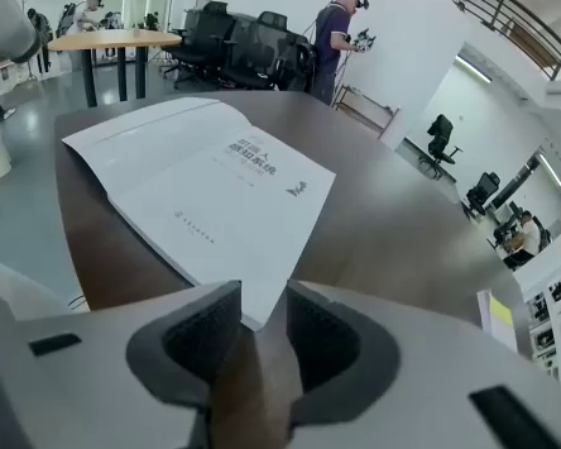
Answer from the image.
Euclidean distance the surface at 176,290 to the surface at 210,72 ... 327.0 centimetres
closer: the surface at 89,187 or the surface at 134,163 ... the surface at 89,187
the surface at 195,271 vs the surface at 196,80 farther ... the surface at 196,80
